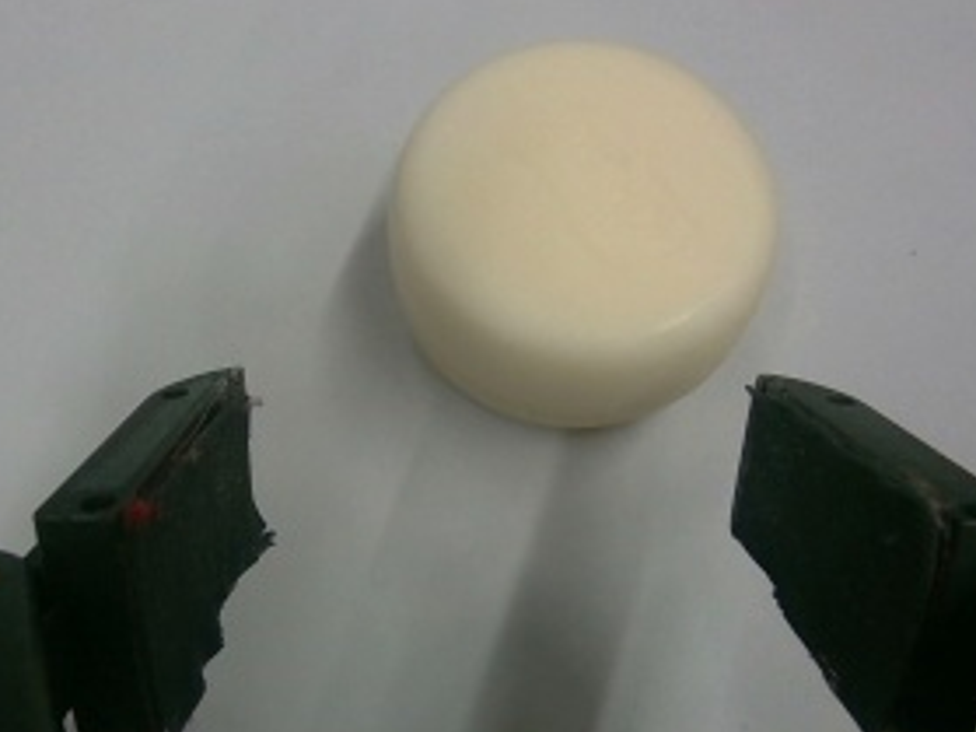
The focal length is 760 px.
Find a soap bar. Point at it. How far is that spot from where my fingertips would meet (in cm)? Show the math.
Where the fingertips would meet: at (491, 450), depth ≈ 11.4 cm
Soap bar: at (582, 225), depth ≈ 11.9 cm
Forward = object depth − fingertip depth = 11.9 − 11.4 = 0.5 cm
Right of the fingertips ≈ 1.5 cm
Down from the fingertips ≈ -3.5 cm
Distance = √(forward² + right² + down²) = √(0.5² + 1.5² + (-3.5)²) = 3.8 cm
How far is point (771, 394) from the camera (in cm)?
9.3
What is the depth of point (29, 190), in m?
0.17
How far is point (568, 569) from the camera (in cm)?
13.8
